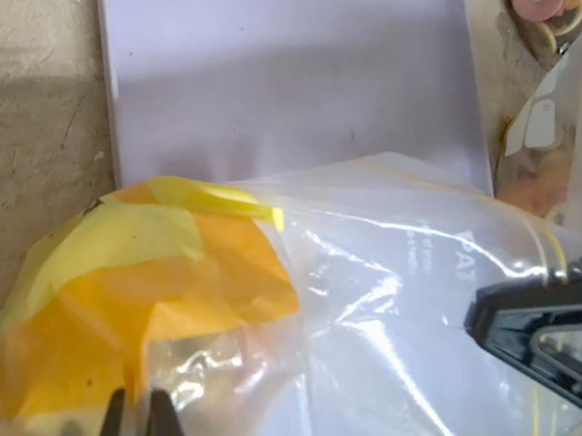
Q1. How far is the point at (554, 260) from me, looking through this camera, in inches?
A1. The point at (554, 260) sits 8 in from the camera.

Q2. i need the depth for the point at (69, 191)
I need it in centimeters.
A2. In this image, the depth of the point at (69, 191) is roughly 20 cm.

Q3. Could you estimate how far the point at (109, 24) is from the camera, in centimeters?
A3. Seen from the camera, the point at (109, 24) lies at a depth of 20 cm.

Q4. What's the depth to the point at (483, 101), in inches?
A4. In camera coordinates, the point at (483, 101) has a depth of 17 in.

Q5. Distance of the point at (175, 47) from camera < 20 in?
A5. yes

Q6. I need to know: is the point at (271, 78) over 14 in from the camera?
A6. no

